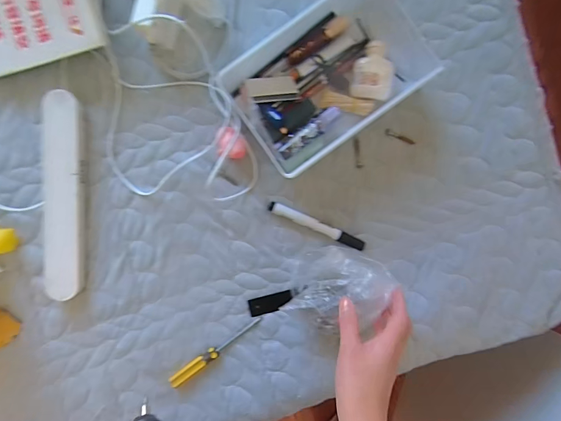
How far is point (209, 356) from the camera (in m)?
0.45
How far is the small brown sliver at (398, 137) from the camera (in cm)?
46.1
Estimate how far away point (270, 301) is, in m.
0.46
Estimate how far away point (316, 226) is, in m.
0.45
